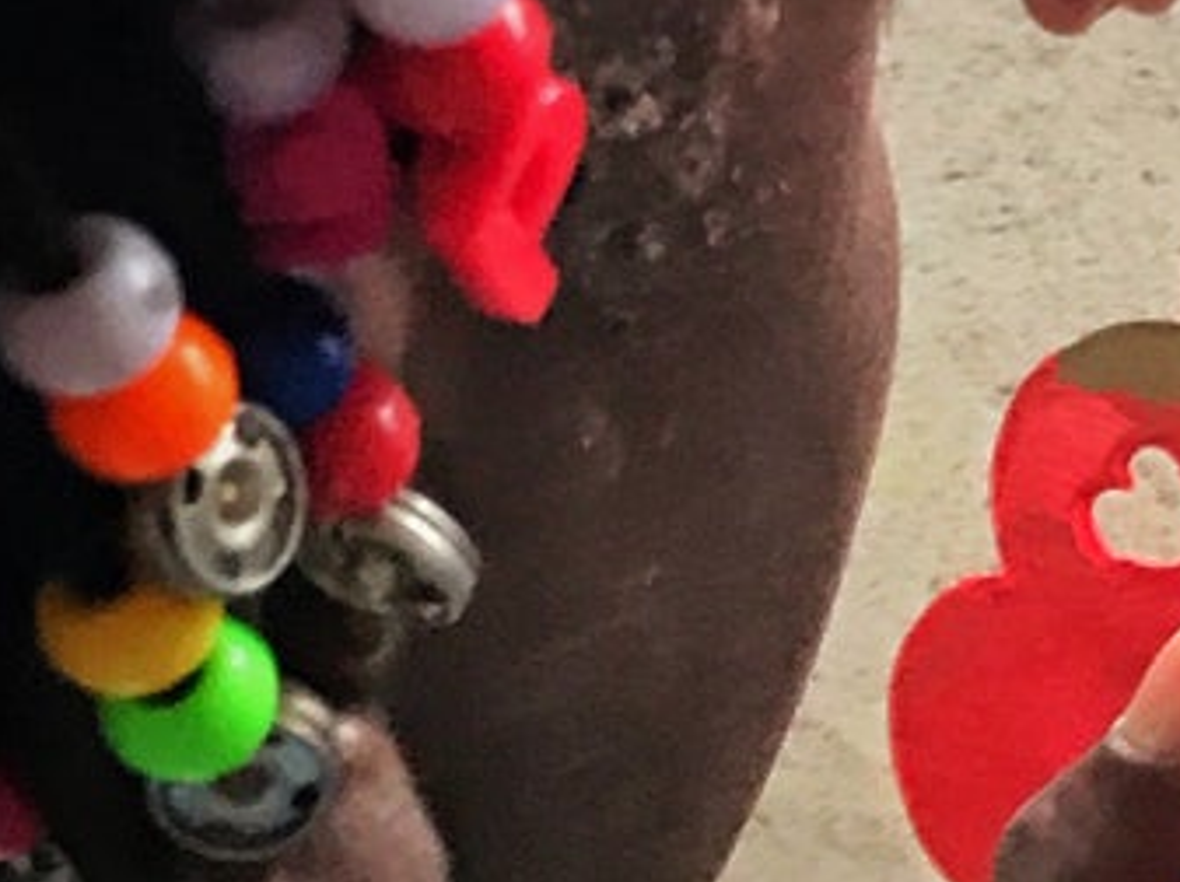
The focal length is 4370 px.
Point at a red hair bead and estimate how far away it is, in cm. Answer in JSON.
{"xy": [488, 152], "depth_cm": 35.3}
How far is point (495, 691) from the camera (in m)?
0.38
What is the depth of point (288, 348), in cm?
35.8
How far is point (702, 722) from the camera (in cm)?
39.0
